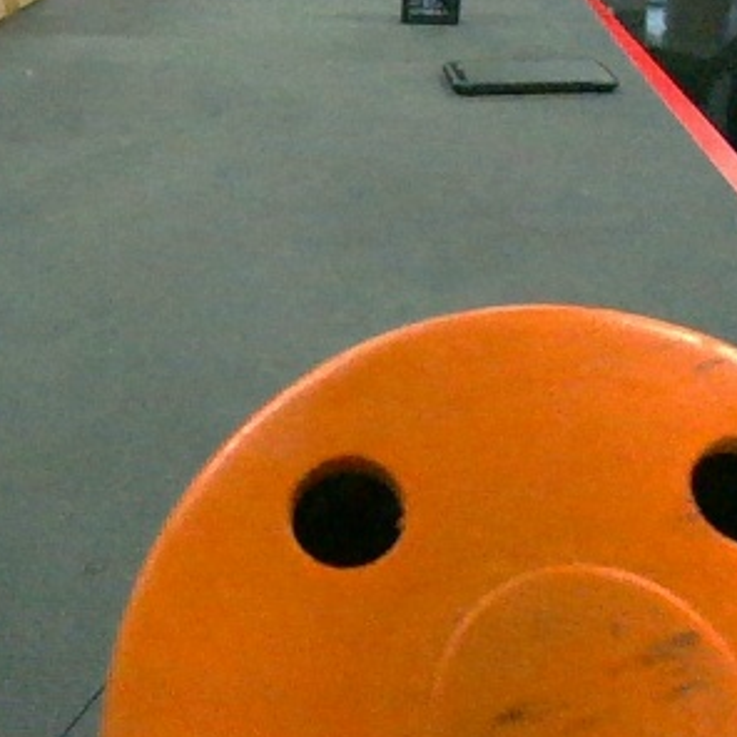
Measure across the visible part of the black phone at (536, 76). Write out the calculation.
Actual size ≈ 17.1 cm
Endpoints: (447, 78), (613, 75)
Size in the image = sqrt((613 - 447)^2 + (78 - 75)^2) = 166 px
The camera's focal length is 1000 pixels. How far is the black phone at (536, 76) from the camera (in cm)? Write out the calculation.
Depth = focal length * actual size / size in the image = 1000 * 17.1 / 166 = 103.0 cm
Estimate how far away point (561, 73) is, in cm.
102.2
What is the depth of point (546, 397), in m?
0.09
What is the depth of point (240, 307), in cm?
60.6
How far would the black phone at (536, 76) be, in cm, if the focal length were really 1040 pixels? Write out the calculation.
Depth = focal length * actual size / size in the image = 1040 * 17.1 / 166 = 107.1 cm
